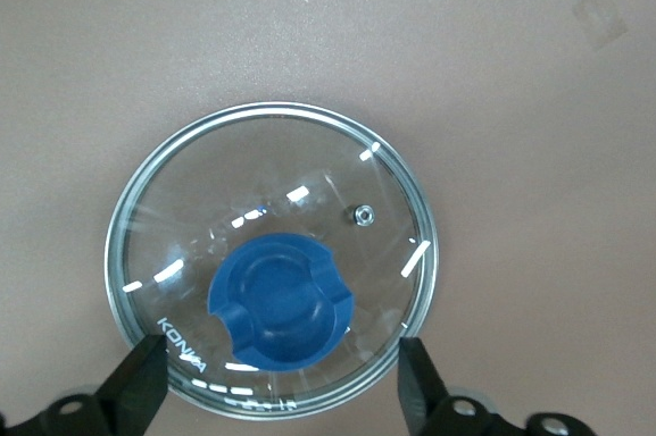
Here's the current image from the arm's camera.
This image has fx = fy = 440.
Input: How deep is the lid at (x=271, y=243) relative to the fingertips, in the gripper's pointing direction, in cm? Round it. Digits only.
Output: 2
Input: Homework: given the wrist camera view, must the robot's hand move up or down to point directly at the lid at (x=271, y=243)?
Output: up
